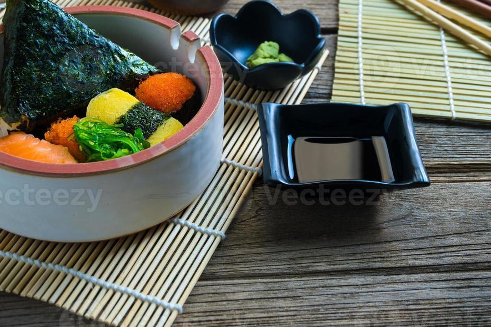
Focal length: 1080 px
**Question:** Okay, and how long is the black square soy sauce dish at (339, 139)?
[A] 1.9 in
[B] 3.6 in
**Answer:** B

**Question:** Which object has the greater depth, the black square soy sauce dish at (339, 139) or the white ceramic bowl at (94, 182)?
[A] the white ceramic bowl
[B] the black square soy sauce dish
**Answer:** B

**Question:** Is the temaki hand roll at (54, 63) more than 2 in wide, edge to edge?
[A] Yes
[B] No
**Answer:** A

